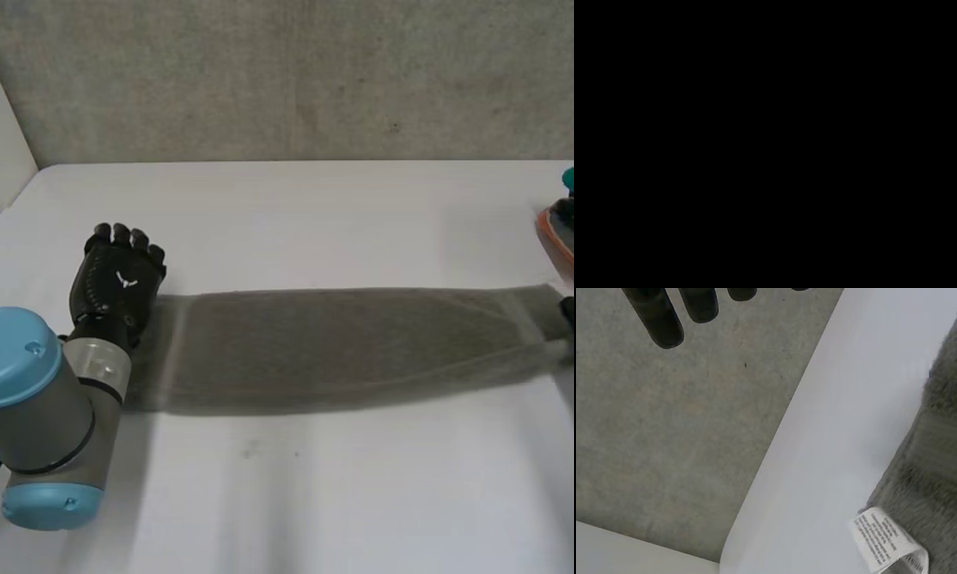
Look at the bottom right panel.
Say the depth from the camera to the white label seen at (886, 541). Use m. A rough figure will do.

0.23m

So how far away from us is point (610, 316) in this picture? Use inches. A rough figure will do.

24in

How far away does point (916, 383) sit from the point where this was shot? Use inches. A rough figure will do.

11in

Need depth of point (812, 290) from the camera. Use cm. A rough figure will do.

64cm

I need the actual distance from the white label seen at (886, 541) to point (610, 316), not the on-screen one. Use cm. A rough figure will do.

56cm

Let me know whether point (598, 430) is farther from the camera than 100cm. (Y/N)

N

